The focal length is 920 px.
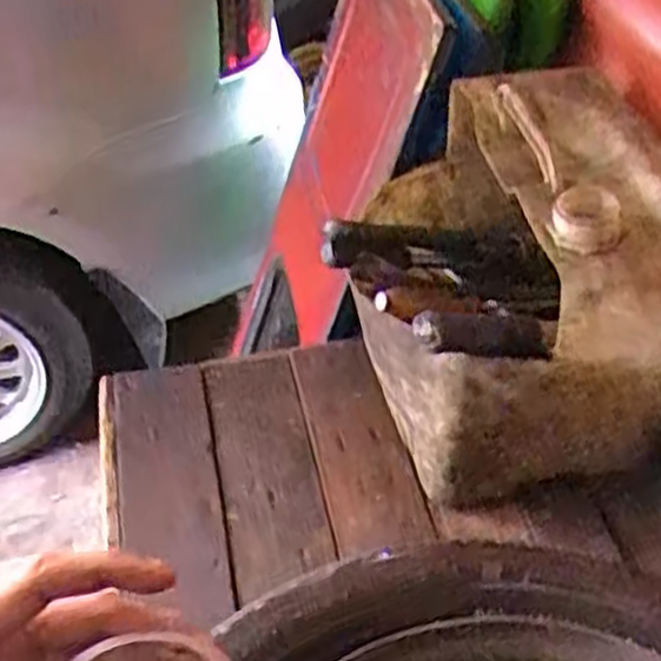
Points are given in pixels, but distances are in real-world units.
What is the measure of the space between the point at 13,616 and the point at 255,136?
127.6cm

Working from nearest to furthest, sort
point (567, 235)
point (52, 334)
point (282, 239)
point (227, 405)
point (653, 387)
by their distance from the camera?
point (567, 235) < point (653, 387) < point (227, 405) < point (282, 239) < point (52, 334)

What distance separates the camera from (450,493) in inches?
33.51

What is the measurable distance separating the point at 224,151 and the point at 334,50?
406mm

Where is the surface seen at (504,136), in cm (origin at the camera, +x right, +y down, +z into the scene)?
(16.0, -17.8, 84.3)

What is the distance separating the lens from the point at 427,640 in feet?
1.94

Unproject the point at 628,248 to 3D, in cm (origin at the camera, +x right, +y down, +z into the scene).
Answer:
(23.0, -6.4, 70.5)

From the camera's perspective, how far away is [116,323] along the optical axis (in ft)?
5.67

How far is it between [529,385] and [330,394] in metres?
0.31

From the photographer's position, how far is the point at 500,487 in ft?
2.83

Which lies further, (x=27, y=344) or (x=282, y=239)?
(x=27, y=344)

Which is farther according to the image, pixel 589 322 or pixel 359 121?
pixel 359 121

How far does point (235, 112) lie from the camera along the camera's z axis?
1.45m

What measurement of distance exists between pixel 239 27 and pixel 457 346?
1.10 meters

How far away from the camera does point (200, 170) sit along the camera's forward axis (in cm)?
154.0

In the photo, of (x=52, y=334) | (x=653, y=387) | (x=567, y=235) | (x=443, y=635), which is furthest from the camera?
(x=52, y=334)

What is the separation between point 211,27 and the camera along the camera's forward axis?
160.8cm

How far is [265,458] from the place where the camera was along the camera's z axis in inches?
38.38

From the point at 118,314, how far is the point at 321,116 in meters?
0.68

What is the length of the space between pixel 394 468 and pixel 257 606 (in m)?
0.34

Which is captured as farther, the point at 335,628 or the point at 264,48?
the point at 264,48

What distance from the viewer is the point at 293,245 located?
1.38 m

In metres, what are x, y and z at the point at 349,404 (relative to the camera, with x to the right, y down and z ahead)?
(0.021, 0.083, 1.024)
